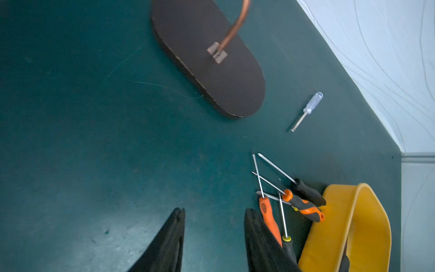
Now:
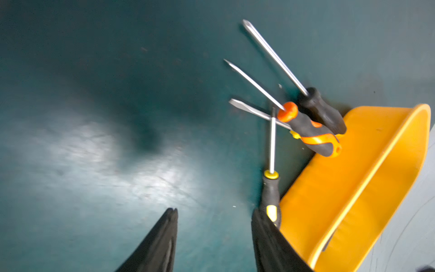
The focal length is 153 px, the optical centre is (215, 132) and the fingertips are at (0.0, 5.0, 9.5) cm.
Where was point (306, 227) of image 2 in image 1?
out of view
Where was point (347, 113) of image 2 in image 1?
[324, 191]
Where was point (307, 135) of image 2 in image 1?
[302, 208]
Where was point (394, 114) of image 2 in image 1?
[348, 190]
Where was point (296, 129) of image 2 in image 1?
[294, 205]
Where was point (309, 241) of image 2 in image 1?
out of view
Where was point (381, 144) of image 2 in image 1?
[347, 210]
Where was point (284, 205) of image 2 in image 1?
[301, 265]
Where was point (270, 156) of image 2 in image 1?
[283, 224]
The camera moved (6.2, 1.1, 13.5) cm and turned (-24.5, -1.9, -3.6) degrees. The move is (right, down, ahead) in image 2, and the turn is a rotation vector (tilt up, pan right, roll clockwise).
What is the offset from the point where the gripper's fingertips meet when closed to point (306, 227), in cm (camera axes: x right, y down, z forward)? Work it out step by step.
Same point in image 1: out of view, so can't triangulate
Depth: about 16.8 cm
Right of the camera: about 10.1 cm
Down from the camera: about 9.8 cm
From the fingertips = (right, down, depth) - fingertips = (10.1, 9.8, 16.8) - (0.0, 5.0, 9.5) = (10.1, 4.8, 7.3) cm
Would the fingertips close on that exact spot? no
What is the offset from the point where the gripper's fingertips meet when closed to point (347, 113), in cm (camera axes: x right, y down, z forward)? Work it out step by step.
Same point in image 1: (324, 191)
Lens distortion: small, but non-square pixels can throw off triangulation
Depth: about 21.7 cm
Right of the camera: about 18.8 cm
Down from the camera: about -2.5 cm
From the fingertips = (right, down, depth) - fingertips = (18.8, -2.5, 21.7) - (0.0, 5.0, 9.5) = (18.8, -7.5, 12.2) cm
Would the fingertips close on that exact spot? no
